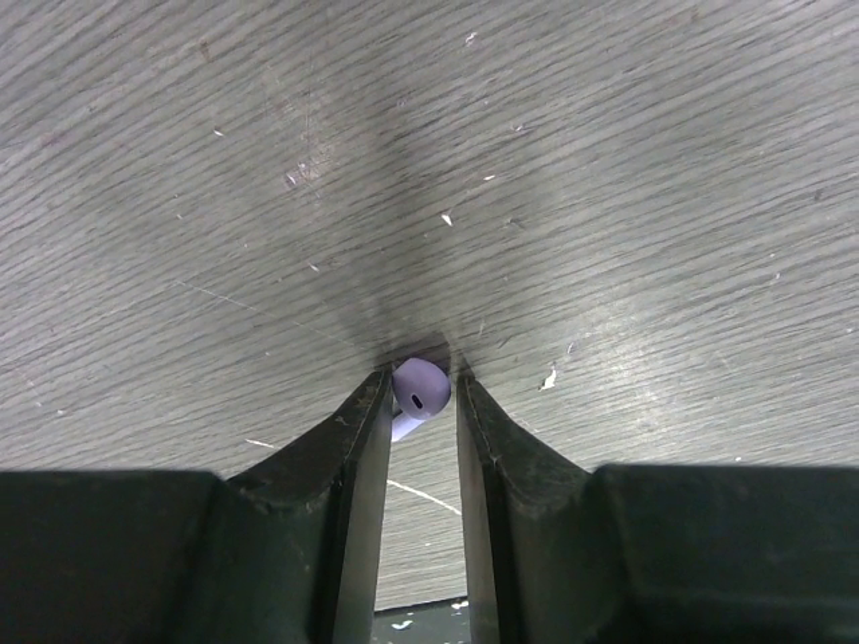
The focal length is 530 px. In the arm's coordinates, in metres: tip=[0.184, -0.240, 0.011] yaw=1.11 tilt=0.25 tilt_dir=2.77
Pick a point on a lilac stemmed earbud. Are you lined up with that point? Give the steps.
Lilac stemmed earbud: pixel (422, 385)
Spot straight below the gripper: (421, 383)
Gap right in the image ≈ 0.000 m
Gap up in the image ≈ 0.004 m
Image right, in the arm's axes = (cos(yaw), sin(yaw)) = (cos(1.11), sin(1.11)) = (0.445, 0.896)
Image up, in the arm's axes = (-sin(yaw), cos(yaw)) = (-0.896, 0.445)
Move = gap right × image right + gap up × image up = 0.000 × (0.445, 0.896) + 0.004 × (-0.896, 0.445) = (-0.004, 0.002) m
New position = tip + move = (0.184, -0.240) + (-0.004, 0.002) = (0.180, -0.238) m
Length of the move = √((-0.004)² + 0.002²) = 0.004 m
Lined up (within 0.02 m)? 0.004 < 0.02, so yes
